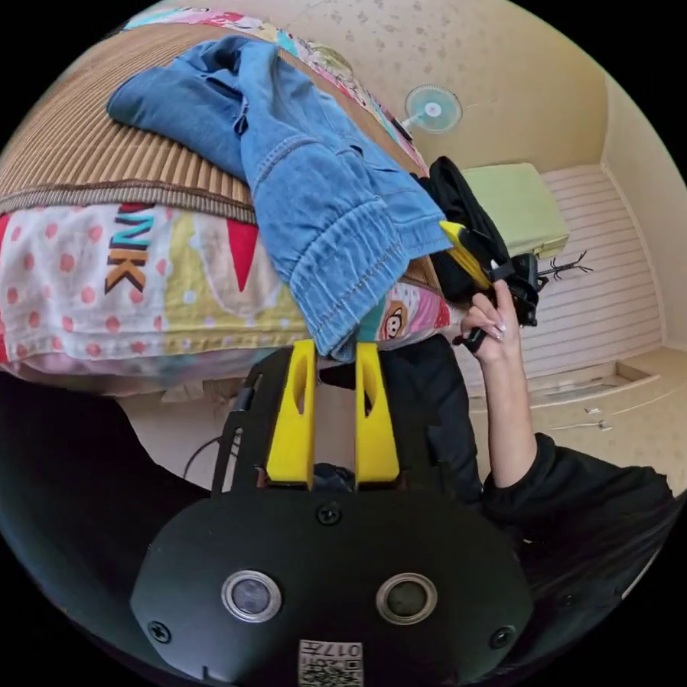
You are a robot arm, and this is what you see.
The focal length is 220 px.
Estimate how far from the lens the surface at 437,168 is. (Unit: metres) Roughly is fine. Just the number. 0.42
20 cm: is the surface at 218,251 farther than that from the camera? no
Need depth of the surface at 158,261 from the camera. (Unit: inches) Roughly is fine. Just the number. 3
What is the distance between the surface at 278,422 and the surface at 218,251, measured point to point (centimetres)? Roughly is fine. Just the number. 10
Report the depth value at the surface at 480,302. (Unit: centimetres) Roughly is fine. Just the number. 26
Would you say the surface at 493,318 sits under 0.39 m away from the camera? yes
